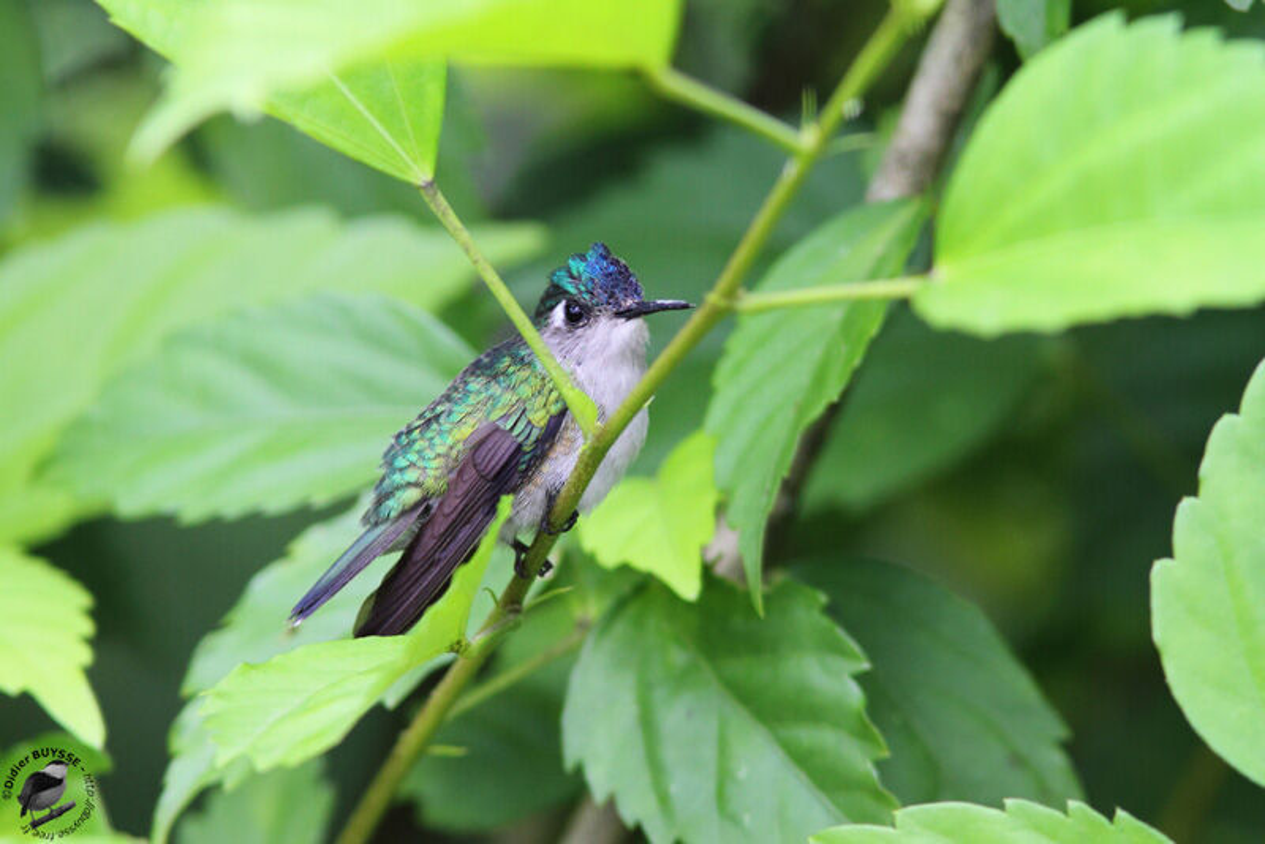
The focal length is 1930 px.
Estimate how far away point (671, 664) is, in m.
0.35
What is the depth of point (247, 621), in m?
0.35
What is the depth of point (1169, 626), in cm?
28.7
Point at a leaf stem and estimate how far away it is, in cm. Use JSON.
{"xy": [513, 308], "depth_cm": 25.7}
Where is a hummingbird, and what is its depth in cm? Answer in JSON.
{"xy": [498, 443], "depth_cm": 29.3}
